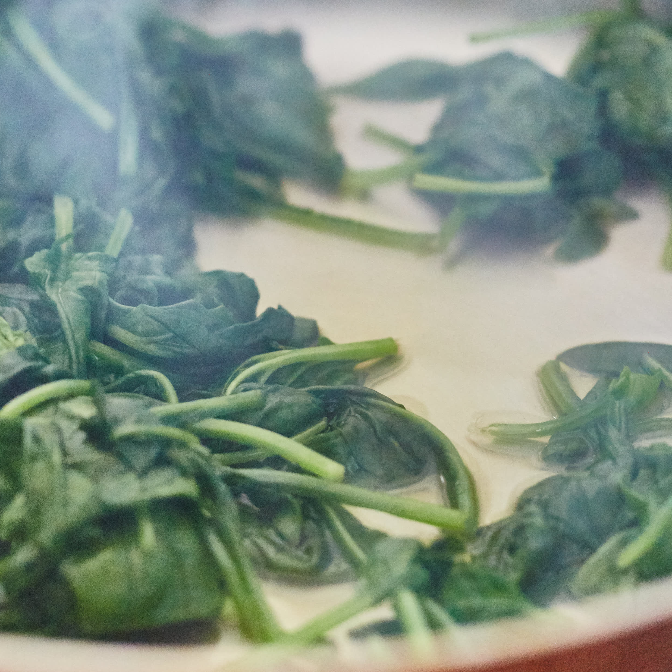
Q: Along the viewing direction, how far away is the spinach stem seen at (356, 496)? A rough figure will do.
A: 28 cm
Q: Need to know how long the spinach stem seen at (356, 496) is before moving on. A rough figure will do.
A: 4 cm
